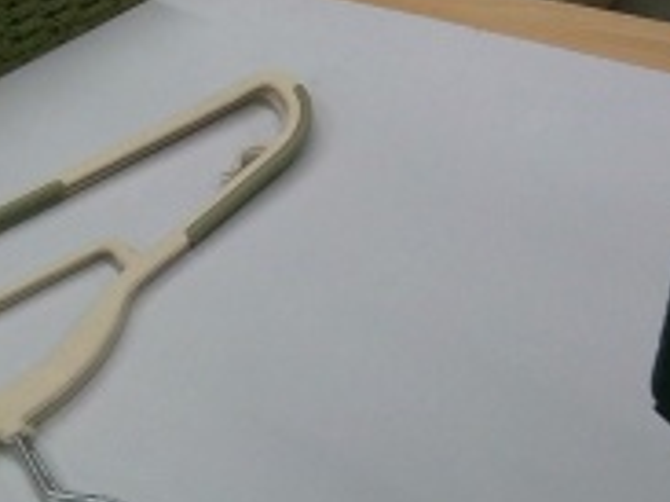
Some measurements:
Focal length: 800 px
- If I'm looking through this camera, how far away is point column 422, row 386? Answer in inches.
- 11.2 inches from the camera.
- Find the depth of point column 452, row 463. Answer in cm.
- That's 26.2 centimeters.
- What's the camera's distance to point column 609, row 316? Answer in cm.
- I'd say 30.5 centimeters.
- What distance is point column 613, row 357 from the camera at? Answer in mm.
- Its depth is about 292 millimeters.
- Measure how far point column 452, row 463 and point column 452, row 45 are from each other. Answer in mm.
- About 276 millimeters, straight-line.
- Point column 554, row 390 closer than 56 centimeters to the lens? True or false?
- true
